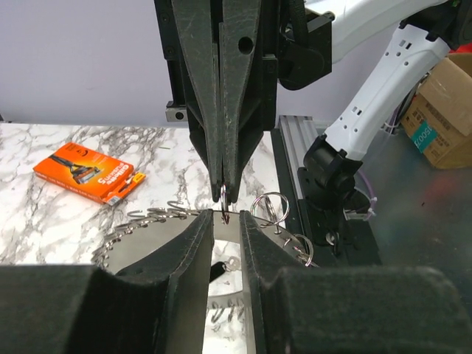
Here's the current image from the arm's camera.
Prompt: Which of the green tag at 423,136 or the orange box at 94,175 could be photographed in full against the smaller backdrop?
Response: the green tag

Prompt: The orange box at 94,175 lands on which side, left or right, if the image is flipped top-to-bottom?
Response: left

